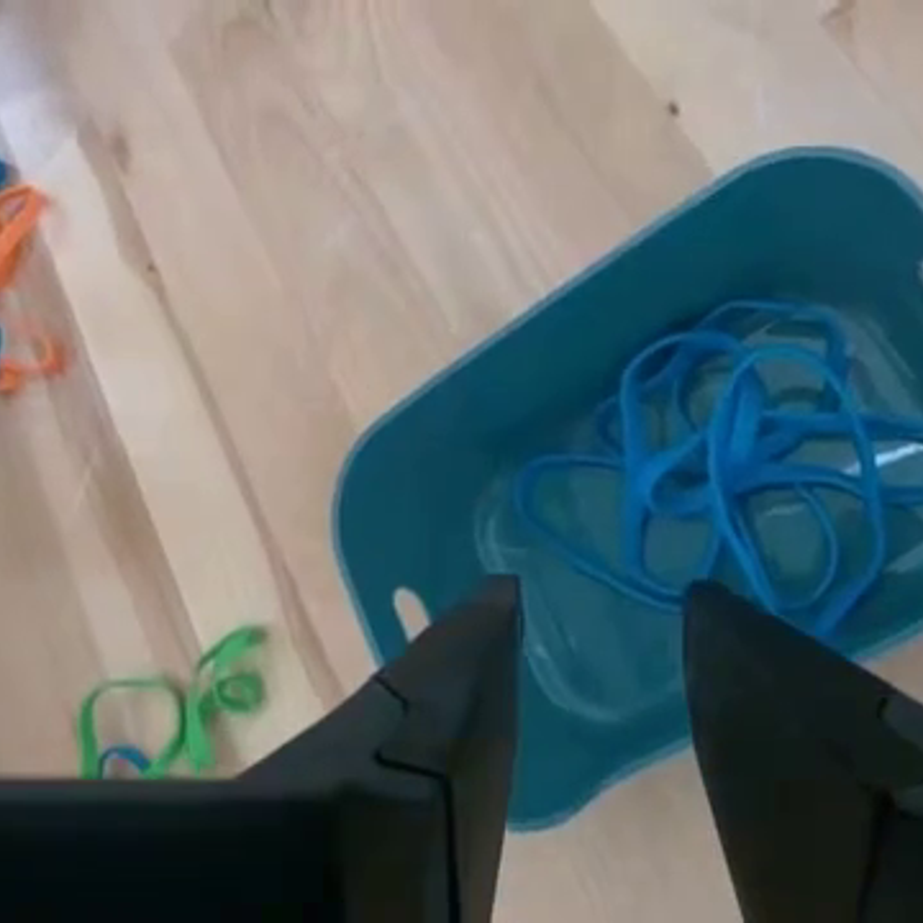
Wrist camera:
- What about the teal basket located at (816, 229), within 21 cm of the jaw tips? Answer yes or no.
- Yes
